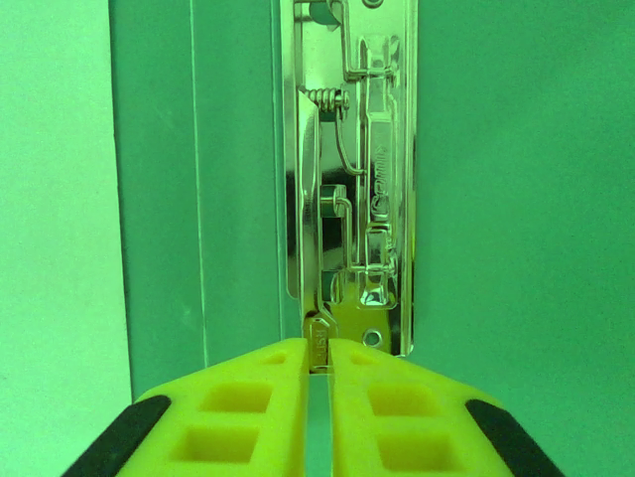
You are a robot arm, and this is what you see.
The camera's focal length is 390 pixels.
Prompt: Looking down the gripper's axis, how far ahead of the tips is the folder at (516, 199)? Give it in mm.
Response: 29

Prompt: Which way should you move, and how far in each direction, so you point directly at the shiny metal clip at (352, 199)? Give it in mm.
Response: right 7, up 35

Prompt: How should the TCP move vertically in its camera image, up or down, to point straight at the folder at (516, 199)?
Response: up

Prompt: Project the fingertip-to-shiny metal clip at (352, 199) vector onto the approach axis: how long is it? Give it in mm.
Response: 16

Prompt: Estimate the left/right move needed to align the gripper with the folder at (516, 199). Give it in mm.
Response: right 53

